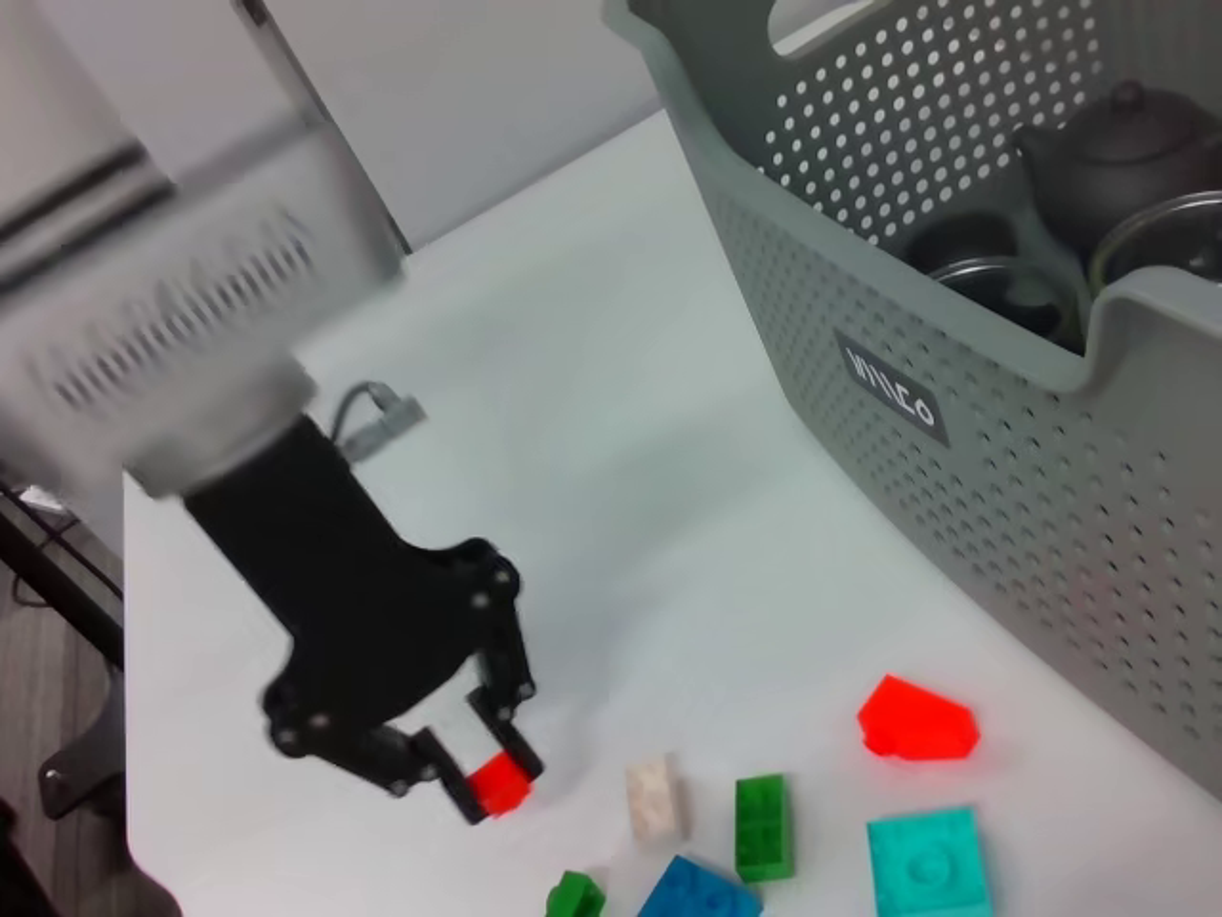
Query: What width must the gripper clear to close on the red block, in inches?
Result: 0.7 inches
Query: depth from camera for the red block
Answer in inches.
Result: 15.5 inches
